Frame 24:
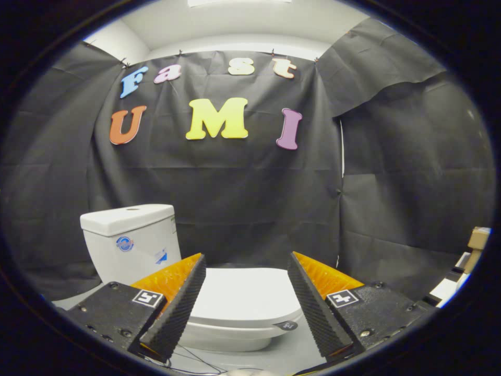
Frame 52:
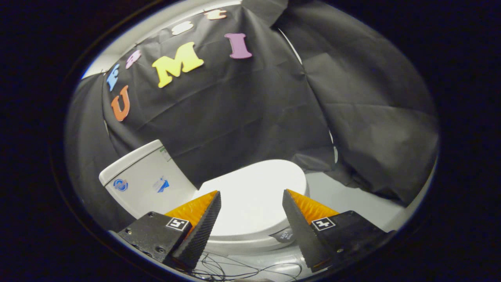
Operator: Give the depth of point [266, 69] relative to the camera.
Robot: In camera coordinates, point [266, 69] has a depth of 78.9 cm.
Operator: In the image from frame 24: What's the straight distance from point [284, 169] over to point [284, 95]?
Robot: The distance of point [284, 169] from point [284, 95] is about 62.8 cm.
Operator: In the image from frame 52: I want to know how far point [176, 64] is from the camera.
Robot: The distance from the camera to point [176, 64] is 63.7 cm.
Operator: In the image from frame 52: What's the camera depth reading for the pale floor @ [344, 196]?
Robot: The pale floor @ [344, 196] has a depth from the camera of 57.3 cm.
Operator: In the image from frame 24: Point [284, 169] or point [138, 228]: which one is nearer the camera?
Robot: Checking point [284, 169] against point [138, 228], the one with less depth is point [138, 228].
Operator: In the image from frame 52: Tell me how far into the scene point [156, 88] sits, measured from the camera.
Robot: Point [156, 88] is at a depth of 68.2 cm.
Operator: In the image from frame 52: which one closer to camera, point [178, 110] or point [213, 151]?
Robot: Point [178, 110] and point [213, 151] differ in depth, and the closer of them is point [178, 110].
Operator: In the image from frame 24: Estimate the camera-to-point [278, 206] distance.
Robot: Relative to the camera, point [278, 206] sits at a depth of 113.1 cm.
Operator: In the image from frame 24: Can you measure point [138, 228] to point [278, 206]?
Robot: The vector from point [138, 228] to point [278, 206] has a length of 91.1 cm.
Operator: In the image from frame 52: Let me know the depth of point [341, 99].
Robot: Along the camera's viewing axis, point [341, 99] is 53.3 cm out.
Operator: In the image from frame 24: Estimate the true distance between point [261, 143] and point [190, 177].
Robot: A straight line from point [261, 143] to point [190, 177] would be 51.7 cm long.
